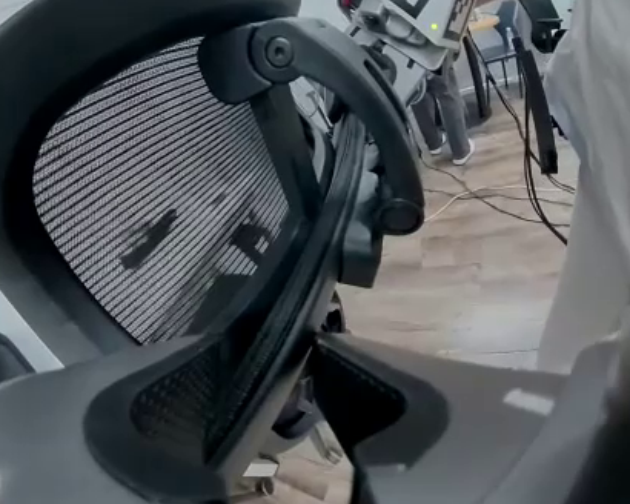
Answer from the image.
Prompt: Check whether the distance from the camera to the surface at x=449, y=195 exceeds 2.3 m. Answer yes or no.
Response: no

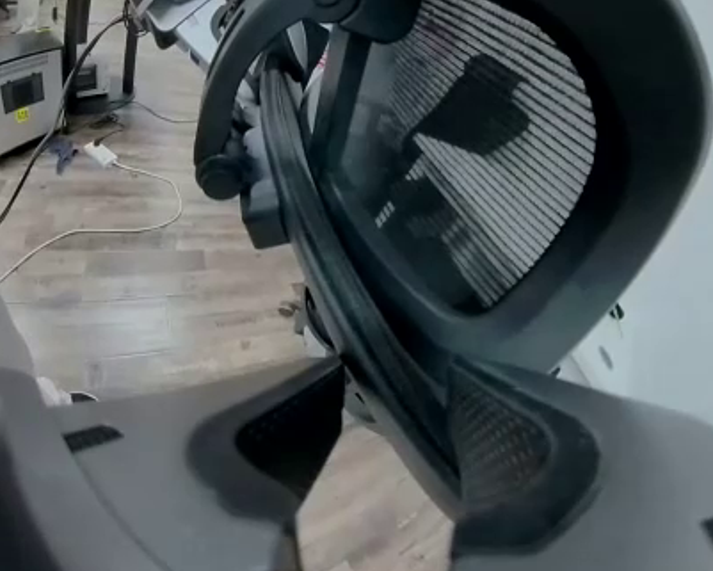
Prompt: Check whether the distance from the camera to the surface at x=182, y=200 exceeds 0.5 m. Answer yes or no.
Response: yes

